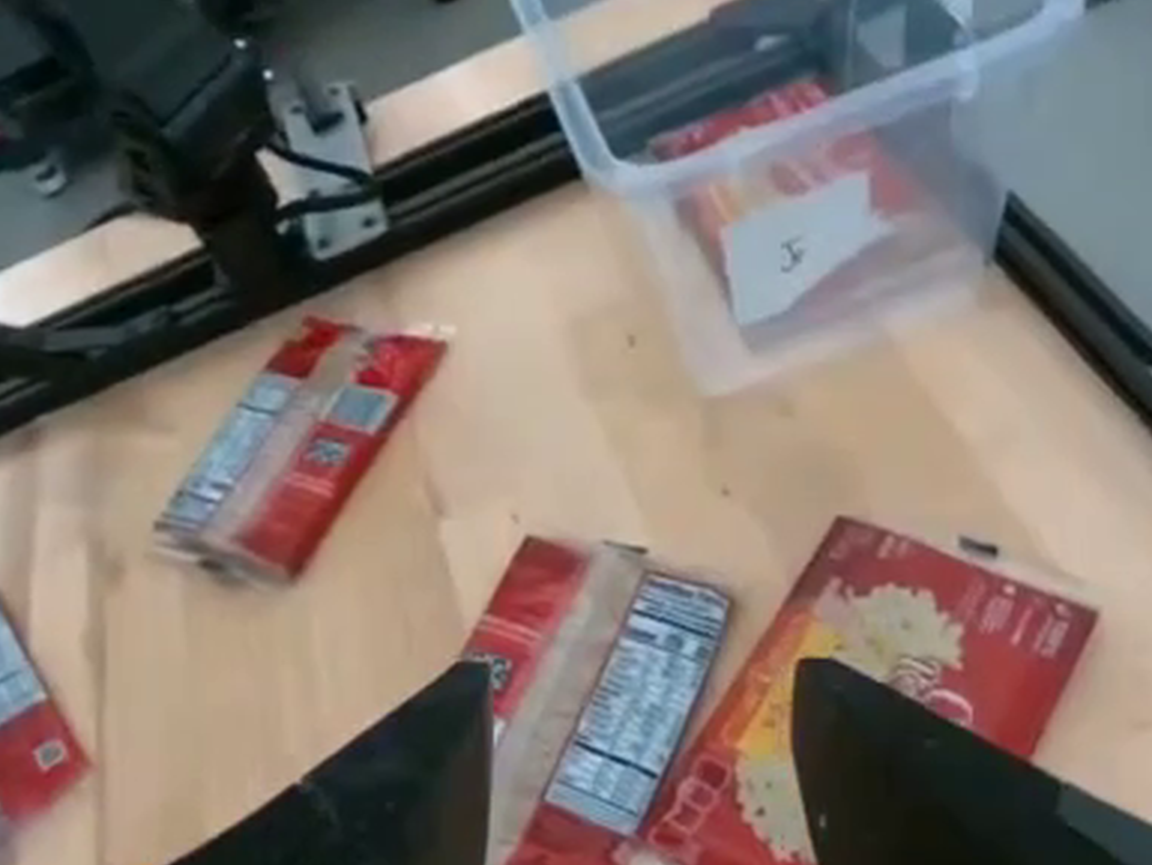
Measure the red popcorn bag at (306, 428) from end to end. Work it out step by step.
True span ≈ 16.0 cm
Edges: (212, 570), (370, 333)
Span in the image = √((370 − 212)² + (570 − 333)²) = 285 px
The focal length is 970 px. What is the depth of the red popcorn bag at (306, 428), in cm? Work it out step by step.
Distance = focal length × true span ÷ span in the image = 970 × 16.0 ÷ 285 = 54.5 cm
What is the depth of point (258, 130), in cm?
52.2
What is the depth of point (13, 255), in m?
2.358
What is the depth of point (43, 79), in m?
2.422
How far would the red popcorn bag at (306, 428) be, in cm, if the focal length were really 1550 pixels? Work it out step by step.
Distance = focal length × true span ÷ span in the image = 1550 × 16.0 ÷ 285 = 87.0 cm
